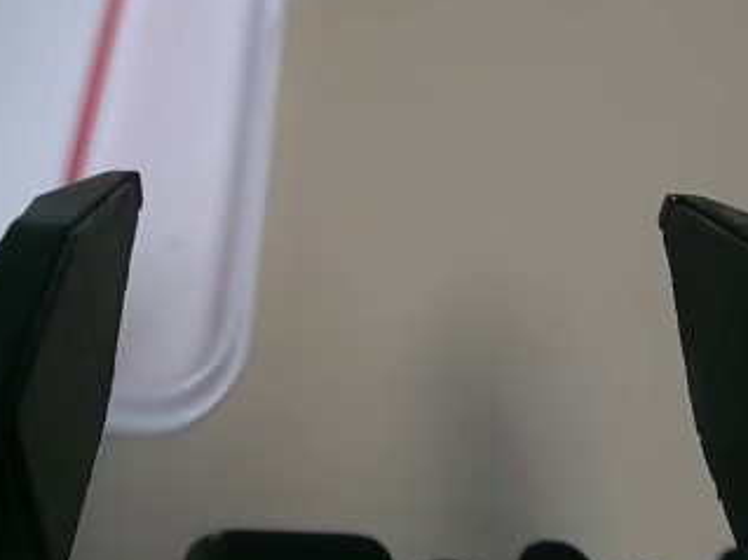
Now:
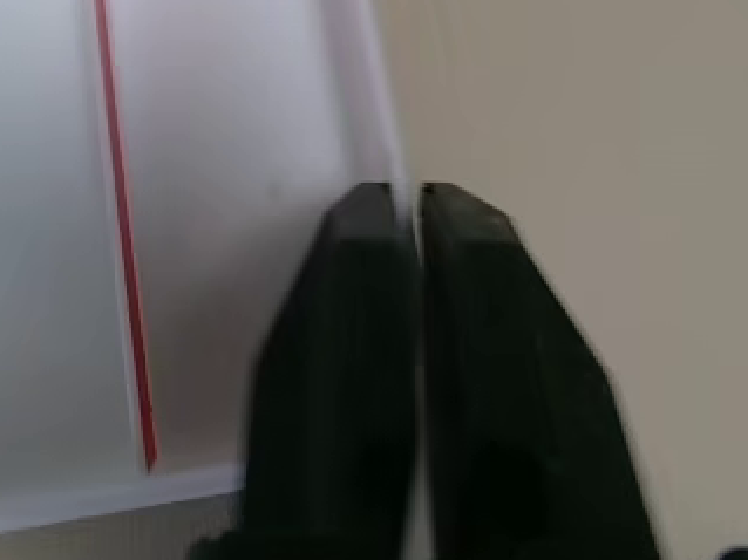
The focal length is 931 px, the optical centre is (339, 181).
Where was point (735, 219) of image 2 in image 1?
[569, 282]
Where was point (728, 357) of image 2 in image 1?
[559, 373]
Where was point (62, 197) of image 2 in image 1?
hidden
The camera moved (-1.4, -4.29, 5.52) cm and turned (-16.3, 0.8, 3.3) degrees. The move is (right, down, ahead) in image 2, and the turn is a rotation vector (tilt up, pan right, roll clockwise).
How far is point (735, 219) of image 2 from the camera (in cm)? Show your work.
Same point in image 1: (569, 282)
Lens distortion: small
Corrected for the turn = (569, 282) rotated by (16.3, -0.8, -3.3) degrees = (556, 2)
Shift in y = 2 - 219 = -217 px
Pixels from centre = 2 - 181 = -179 px
Depth = (focal length × move down - pixels from centre × move ahead) / shift = (931 × (-4.29) - (-179) × 5.52) / (-217) = (-3993.99 - (-988.08)) / (-217) = -3005.91 / (-217) = 13.9 cm
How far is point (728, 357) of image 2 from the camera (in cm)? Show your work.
Same point in image 1: (559, 373)
Lens distortion: small
Corrected for the turn = (559, 373) rotated by (16.3, -0.8, -3.3) degrees = (545, 93)
Shift in y = 93 - 357 = -264 px
Pixels from centre = 93 - 181 = -88 px
Depth = (focal length × move down - pixels from centre × move ahead) / shift = (931 × (-4.29) - (-88) × 5.52) / (-264) = (-3993.99 - (-485.76)) / (-264) = -3508.23 / (-264) = 13.3 cm
